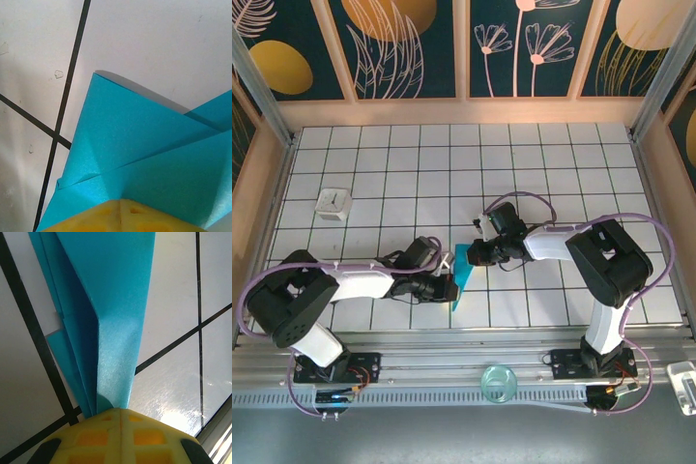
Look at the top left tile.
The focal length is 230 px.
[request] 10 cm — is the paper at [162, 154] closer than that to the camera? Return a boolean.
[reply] true
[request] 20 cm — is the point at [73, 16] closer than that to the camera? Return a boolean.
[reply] true
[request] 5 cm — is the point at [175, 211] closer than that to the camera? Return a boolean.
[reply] false
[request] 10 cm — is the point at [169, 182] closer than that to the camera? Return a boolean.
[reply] true
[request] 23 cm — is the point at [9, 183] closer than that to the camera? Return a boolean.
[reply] true
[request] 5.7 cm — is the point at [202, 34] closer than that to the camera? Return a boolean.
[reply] false
